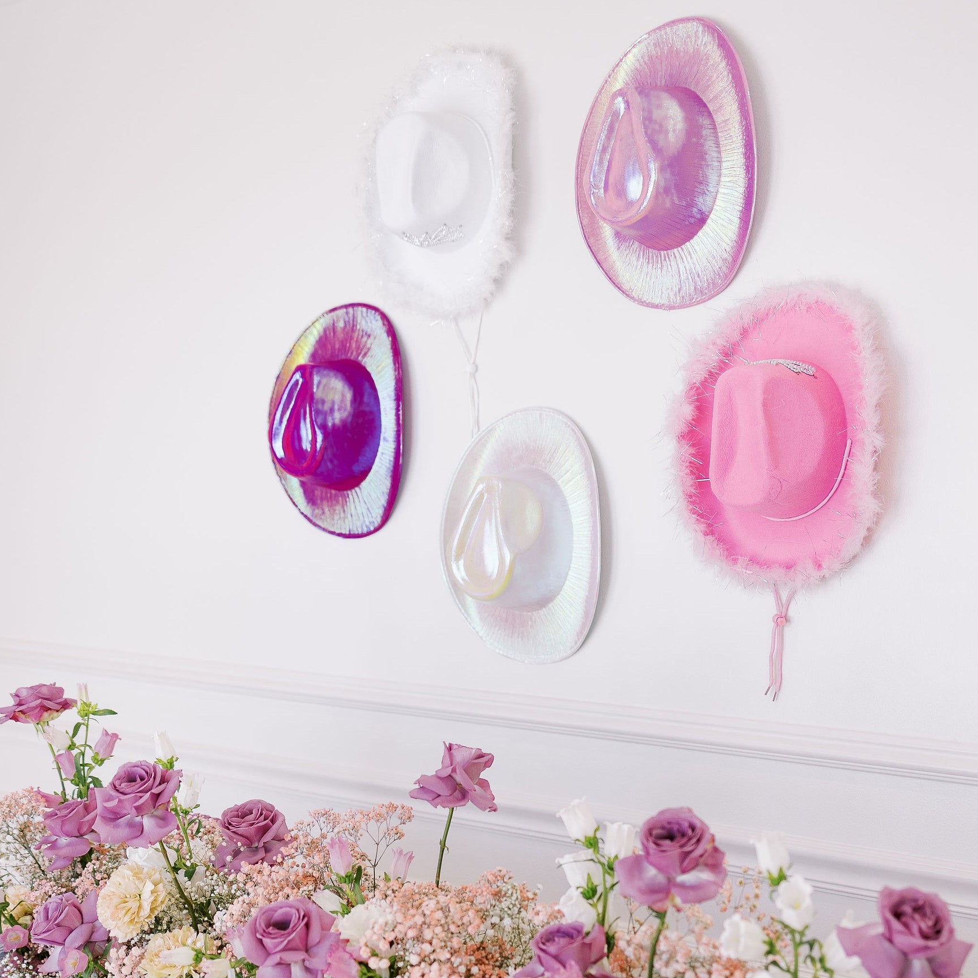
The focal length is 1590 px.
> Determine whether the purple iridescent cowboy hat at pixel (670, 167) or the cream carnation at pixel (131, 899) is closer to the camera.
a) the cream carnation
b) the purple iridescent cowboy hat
a)
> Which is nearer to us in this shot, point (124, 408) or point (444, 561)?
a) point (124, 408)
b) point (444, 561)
b)
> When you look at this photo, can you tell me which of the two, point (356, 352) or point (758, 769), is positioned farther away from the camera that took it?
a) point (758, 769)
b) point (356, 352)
b)
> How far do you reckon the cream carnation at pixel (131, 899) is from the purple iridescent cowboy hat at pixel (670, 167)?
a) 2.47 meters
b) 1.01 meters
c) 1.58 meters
b)
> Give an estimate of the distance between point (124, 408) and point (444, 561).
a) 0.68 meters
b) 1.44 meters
a)
